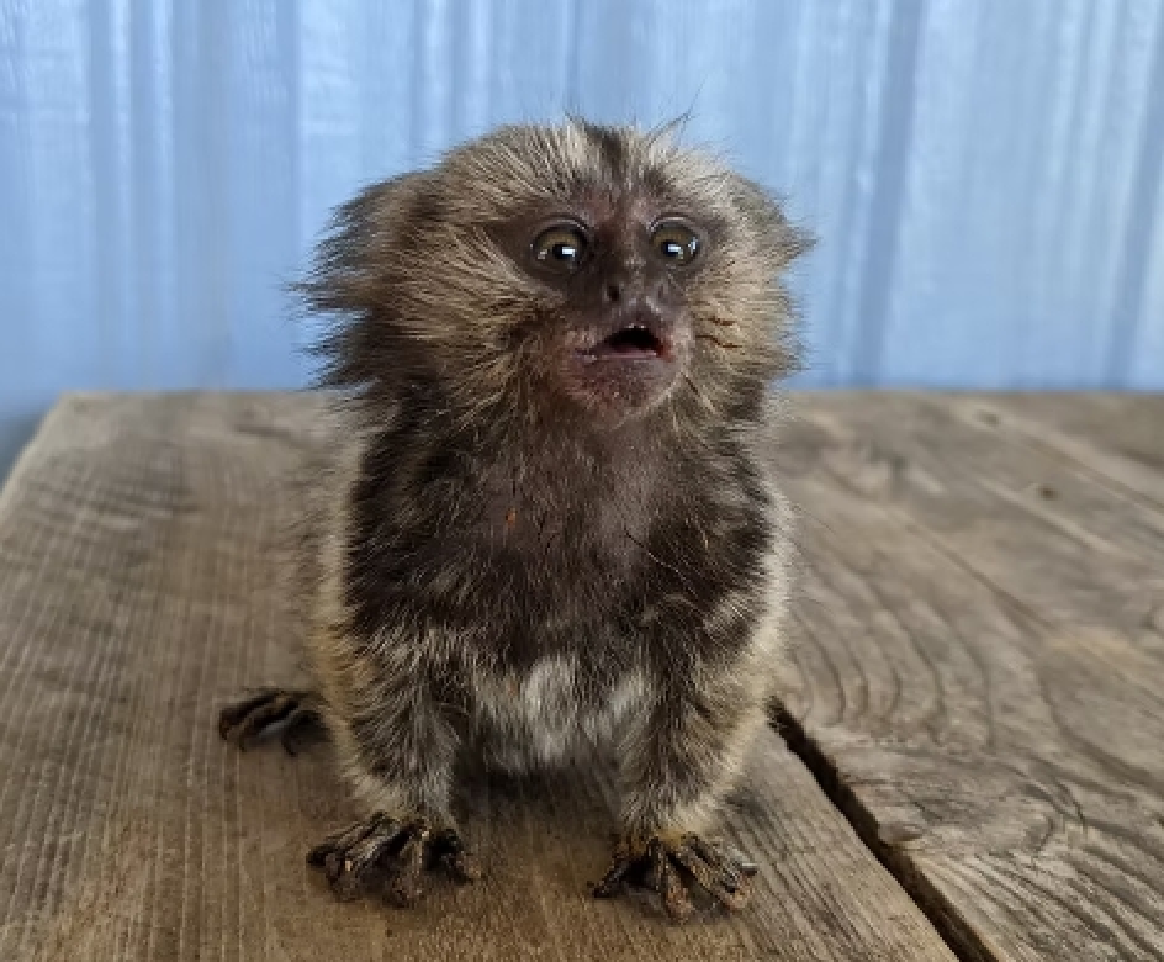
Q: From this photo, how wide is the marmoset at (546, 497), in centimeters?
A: The marmoset at (546, 497) is approximately 4.8 centimeters in width.
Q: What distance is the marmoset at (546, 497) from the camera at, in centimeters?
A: The range from the camera to the marmoset at (546, 497) is 23.6 centimeters.
